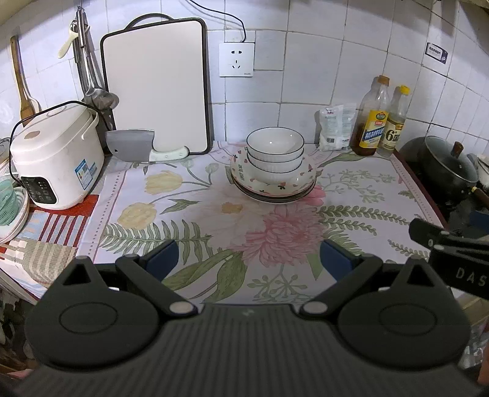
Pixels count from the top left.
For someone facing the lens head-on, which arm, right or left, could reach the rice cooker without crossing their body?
Right.

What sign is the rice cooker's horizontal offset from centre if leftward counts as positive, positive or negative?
Positive.

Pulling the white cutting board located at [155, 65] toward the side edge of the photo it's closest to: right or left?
Left.

